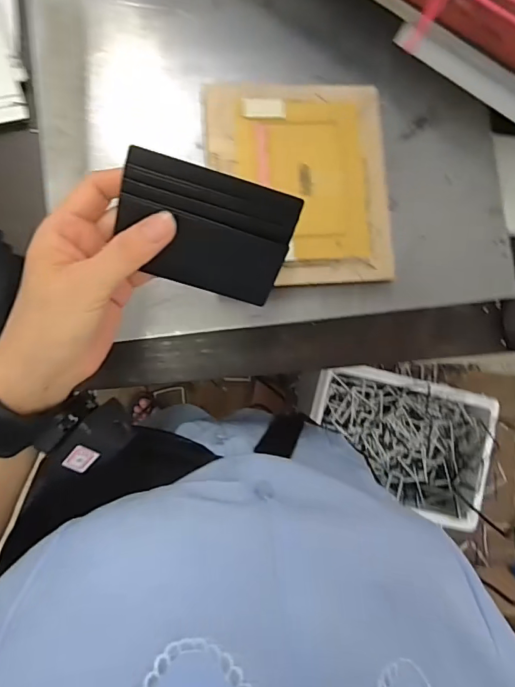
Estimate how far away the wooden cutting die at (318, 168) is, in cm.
41.1
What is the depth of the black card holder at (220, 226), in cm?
27.7
